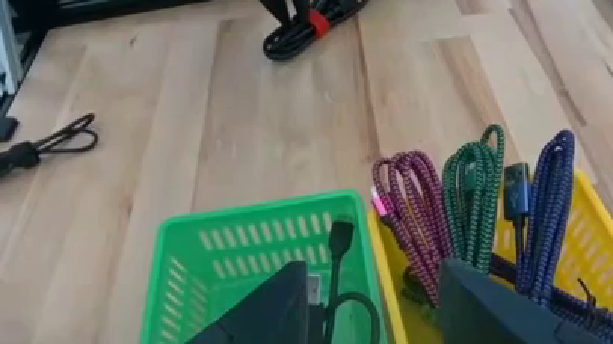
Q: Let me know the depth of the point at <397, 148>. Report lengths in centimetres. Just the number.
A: 35.2
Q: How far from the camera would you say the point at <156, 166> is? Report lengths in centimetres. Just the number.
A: 38.5
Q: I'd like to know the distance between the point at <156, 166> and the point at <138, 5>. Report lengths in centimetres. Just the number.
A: 24.2
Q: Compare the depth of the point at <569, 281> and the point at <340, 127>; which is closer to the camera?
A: point at <569, 281>
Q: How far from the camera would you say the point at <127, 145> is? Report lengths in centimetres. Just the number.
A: 40.7
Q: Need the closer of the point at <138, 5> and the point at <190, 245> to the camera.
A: point at <190, 245>
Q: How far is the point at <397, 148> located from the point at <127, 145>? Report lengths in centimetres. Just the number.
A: 21.8
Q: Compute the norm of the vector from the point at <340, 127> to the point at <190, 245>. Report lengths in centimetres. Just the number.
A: 15.4
